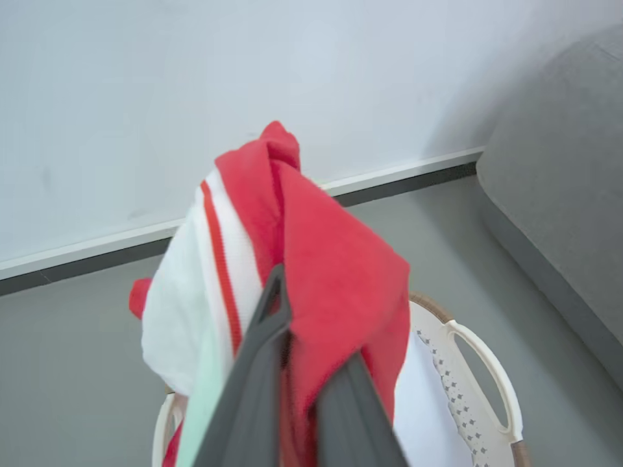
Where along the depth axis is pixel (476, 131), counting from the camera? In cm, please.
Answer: Approximately 62.6 cm
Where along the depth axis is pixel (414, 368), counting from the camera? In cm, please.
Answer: Approximately 37.5 cm
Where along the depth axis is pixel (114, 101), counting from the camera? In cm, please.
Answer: Approximately 36.1 cm
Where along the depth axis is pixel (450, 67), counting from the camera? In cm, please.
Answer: Approximately 49.6 cm
